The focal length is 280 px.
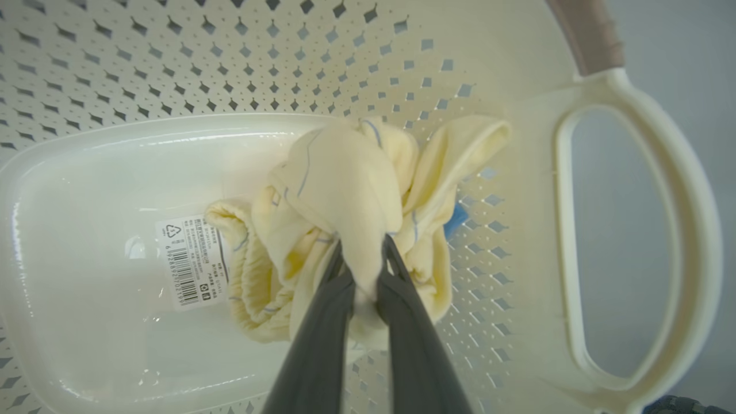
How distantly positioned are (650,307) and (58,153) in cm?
56.5

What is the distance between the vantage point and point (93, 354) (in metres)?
0.14

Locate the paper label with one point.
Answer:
(192, 262)

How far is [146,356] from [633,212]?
47.2cm

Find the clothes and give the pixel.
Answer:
[344,190]

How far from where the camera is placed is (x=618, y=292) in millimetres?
312

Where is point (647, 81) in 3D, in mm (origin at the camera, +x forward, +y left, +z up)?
(335, -348, 145)

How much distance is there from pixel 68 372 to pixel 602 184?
45.7 cm

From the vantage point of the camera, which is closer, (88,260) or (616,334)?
(88,260)

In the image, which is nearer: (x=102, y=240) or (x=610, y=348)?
(x=102, y=240)

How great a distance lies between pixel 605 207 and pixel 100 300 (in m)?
0.43

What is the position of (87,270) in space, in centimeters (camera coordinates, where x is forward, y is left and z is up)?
(14.4, 14.8, -3.8)

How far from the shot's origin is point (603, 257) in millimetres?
301

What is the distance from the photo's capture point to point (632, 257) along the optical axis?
1.052 ft

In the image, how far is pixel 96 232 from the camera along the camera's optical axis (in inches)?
5.70

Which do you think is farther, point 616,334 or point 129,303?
point 616,334

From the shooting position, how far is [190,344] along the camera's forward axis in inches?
6.42

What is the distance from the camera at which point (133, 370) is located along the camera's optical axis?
0.492 ft

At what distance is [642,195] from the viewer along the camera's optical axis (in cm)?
32.8
